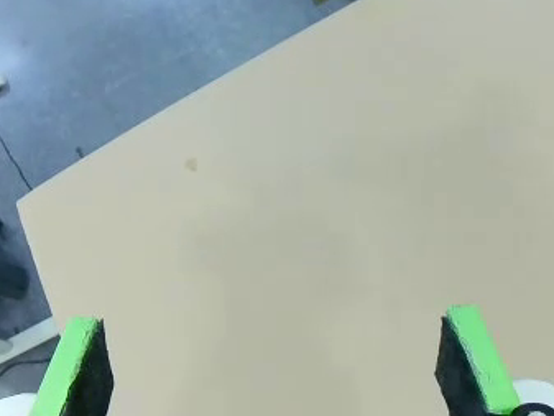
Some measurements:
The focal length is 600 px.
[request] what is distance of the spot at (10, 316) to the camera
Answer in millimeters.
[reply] The depth is 1773 millimeters.
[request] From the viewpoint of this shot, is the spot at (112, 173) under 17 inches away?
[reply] no
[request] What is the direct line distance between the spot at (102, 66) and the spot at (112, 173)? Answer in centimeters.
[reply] Roughly 135.4 centimeters.
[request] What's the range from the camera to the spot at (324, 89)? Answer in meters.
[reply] Roughly 0.791 meters.
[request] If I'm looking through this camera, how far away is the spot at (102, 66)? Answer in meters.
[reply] Roughly 2.024 meters from the viewpoint.
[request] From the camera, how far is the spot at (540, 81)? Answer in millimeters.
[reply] 732 millimeters from the camera.
